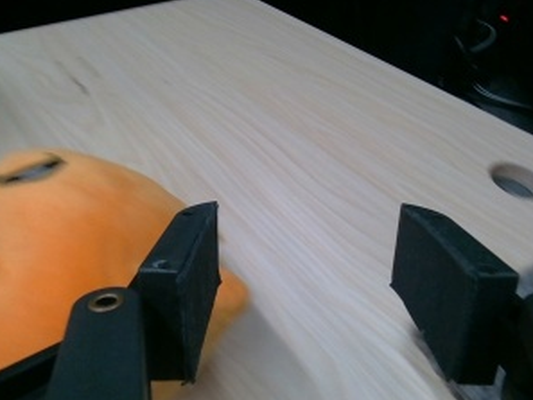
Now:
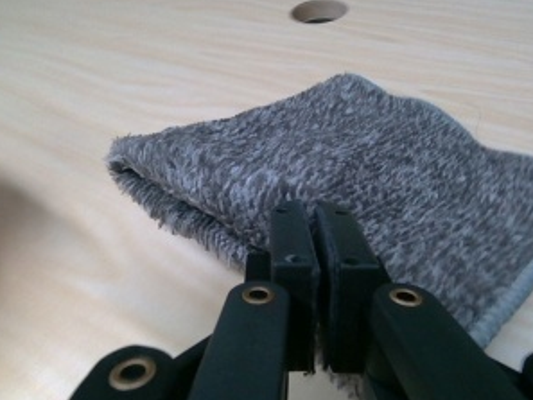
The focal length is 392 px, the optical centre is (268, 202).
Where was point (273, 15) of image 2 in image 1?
[470, 165]
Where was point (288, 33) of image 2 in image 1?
[486, 195]
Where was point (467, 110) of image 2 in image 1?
out of view
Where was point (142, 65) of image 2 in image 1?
[345, 176]
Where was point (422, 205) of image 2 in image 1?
out of view
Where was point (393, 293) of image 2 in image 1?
on the gripper
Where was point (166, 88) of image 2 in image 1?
[369, 215]
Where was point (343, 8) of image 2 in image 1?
out of view
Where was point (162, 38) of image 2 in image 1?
[363, 150]
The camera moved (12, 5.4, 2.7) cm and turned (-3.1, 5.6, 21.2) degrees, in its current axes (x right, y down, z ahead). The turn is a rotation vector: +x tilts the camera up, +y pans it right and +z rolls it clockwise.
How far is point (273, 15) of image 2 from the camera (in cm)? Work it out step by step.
Match in image 1: (470, 165)
Lens distortion: small
Corrected for the turn = (470, 165) rotated by (3.1, -5.6, -21.2) degrees = (397, 84)
Disparity in x = 397 - 273 = 124 px
Pixels from centre = 397 - 268 = 129 px
Depth = (focal length * move right - pixels from centre * move ahead) / disparity = (392 * 12 - 129 * 2.7) / 124 = (4704 - 348.3) / 124 = 4355.7 / 124 = 35.1 cm
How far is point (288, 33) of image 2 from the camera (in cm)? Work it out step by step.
Match in image 1: (486, 195)
Lens distortion: small
Corrected for the turn = (486, 195) rotated by (3.1, -5.6, -21.2) degrees = (420, 106)
Disparity in x = 420 - 288 = 132 px
Pixels from centre = 420 - 268 = 152 px
Depth = (focal length * move right - pixels from centre * move ahead) / disparity = (392 * 12 - 152 * 2.7) / 132 = (4704 - 410.4) / 132 = 4293.6 / 132 = 32.5 cm
